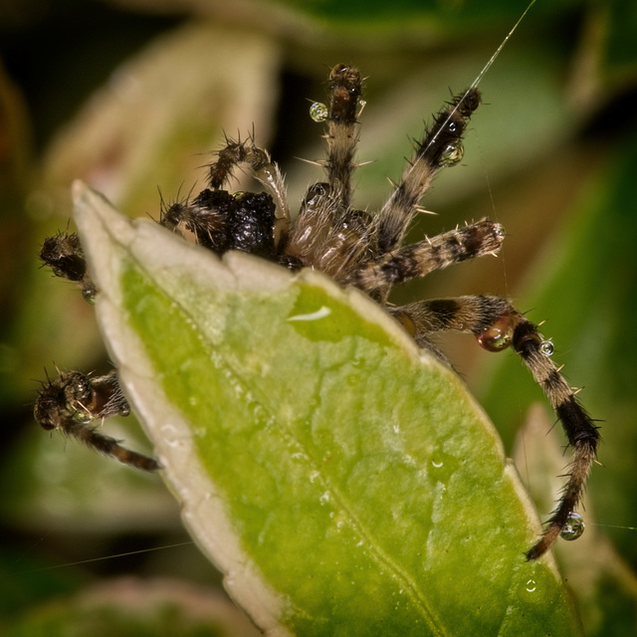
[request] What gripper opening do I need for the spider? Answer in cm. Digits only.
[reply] 1.6
